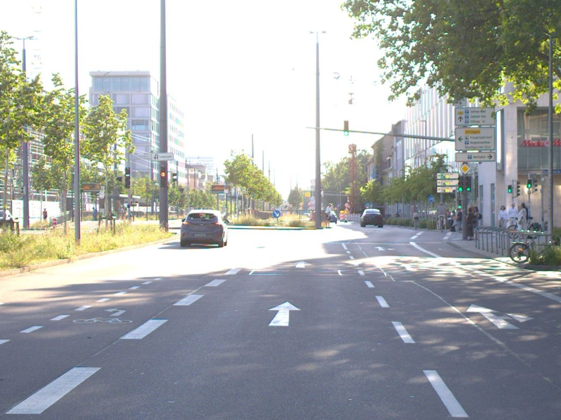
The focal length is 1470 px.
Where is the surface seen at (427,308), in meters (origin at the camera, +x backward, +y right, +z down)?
(-21.75, 2.18, 1.46)

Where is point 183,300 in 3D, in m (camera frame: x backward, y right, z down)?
(-23.15, -1.52, 1.41)

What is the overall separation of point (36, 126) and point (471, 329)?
77.3 ft

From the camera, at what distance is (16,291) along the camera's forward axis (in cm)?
2482

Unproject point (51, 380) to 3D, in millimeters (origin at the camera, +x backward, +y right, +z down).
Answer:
(-12396, -1927, 1424)

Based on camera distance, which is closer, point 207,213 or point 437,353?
point 437,353

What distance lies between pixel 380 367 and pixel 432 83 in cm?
3977

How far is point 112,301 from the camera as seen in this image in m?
22.8

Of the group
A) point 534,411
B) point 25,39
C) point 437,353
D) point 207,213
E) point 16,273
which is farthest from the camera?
point 207,213

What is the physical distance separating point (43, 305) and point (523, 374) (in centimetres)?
968

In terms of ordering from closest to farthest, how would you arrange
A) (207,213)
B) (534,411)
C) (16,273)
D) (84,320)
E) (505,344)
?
(534,411)
(505,344)
(84,320)
(16,273)
(207,213)

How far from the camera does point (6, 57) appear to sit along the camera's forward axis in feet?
129

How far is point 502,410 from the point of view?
11.0m

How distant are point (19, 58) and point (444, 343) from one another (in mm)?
25598

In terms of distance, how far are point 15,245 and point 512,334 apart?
22.3m

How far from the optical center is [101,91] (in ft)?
164

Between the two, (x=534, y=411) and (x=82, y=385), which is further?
(x=82, y=385)

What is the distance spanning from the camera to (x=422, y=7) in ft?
172

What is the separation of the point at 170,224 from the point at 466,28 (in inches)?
1213

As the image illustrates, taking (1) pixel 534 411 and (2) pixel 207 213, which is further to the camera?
(2) pixel 207 213

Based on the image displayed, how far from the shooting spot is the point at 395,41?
54527 mm

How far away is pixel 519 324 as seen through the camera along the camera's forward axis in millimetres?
19192

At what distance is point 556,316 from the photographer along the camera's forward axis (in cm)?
2092
